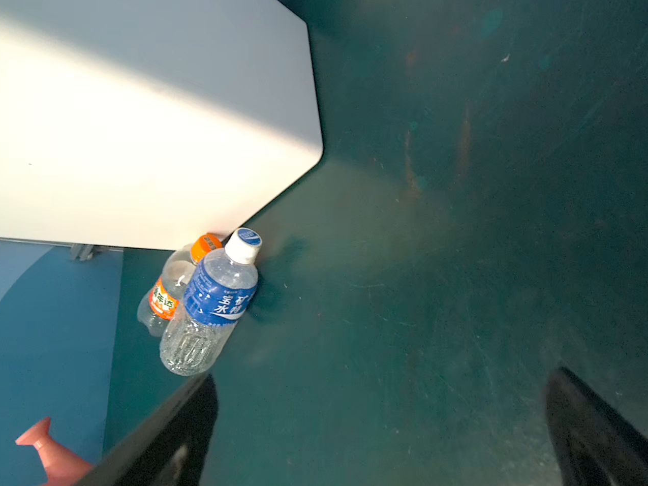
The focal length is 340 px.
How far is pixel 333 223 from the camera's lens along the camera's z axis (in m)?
0.313

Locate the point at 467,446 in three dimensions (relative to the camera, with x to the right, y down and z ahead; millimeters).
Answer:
(82, 105, 197)

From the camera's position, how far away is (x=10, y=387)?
0.736m

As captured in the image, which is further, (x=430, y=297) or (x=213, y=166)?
(x=213, y=166)

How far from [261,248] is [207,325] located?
0.091 metres

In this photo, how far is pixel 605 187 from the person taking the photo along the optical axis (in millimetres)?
152

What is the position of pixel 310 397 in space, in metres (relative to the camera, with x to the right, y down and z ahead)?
(-0.008, 0.117, 0.305)

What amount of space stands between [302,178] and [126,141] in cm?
15.3

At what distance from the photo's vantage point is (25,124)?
0.246 m

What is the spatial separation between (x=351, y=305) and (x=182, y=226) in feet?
0.762

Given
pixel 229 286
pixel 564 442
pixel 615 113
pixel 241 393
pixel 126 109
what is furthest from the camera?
pixel 241 393

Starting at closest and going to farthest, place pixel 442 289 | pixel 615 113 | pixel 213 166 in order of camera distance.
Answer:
pixel 615 113 < pixel 442 289 < pixel 213 166

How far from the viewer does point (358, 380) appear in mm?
266

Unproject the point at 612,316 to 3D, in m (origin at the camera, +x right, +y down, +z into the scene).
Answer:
(0.134, 0.032, 0.147)

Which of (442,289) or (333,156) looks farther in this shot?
(333,156)

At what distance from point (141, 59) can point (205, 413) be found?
0.721 feet

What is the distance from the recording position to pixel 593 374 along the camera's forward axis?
5.99 inches

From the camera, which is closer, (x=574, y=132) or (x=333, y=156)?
(x=574, y=132)

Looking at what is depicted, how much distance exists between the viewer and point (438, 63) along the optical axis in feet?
0.788

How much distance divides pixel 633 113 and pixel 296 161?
0.256 meters

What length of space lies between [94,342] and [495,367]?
85.7 centimetres

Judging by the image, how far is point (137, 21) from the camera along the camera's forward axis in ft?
0.781

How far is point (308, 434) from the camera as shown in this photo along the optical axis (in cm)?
30.0
